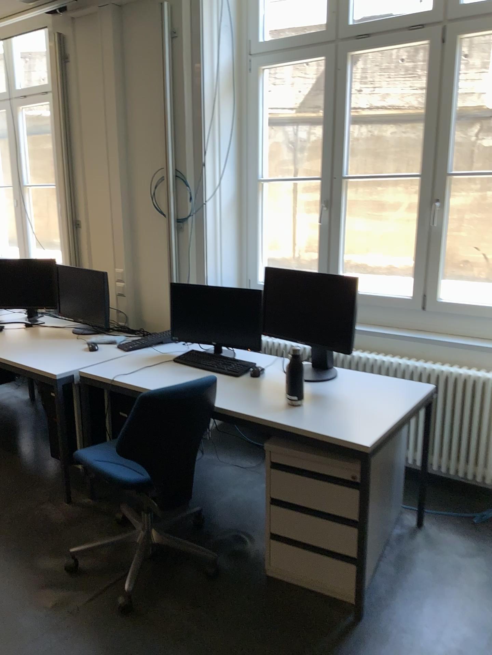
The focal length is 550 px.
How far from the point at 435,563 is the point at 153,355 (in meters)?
1.73

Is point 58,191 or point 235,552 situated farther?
point 58,191

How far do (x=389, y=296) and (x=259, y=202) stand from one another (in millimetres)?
1227

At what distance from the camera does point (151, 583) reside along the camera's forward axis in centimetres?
229

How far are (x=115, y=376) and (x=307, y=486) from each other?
1051mm

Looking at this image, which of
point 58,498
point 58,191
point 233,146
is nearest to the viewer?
point 58,498

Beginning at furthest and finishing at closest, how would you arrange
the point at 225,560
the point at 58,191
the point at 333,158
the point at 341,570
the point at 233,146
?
the point at 58,191
the point at 233,146
the point at 333,158
the point at 225,560
the point at 341,570

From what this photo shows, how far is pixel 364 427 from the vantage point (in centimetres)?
212

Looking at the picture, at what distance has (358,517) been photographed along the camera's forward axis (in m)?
2.13

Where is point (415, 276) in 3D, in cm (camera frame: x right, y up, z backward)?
(100, 26, -320)

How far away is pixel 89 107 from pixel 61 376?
193 cm

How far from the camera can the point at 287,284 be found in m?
2.71

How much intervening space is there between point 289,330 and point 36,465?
5.90ft

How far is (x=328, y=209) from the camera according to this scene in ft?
11.2

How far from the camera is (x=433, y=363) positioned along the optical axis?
3125 millimetres

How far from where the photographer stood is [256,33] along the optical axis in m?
3.49

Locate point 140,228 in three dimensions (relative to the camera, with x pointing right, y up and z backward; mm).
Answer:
(-697, 622, -3660)

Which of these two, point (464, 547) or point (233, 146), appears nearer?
point (464, 547)

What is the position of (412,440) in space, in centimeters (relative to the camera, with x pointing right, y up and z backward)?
(85, -61, -277)

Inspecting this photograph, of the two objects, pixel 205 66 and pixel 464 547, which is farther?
pixel 205 66

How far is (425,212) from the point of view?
3.08m

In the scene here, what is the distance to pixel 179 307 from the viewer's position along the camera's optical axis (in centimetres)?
310

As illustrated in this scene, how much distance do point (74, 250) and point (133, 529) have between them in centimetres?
228
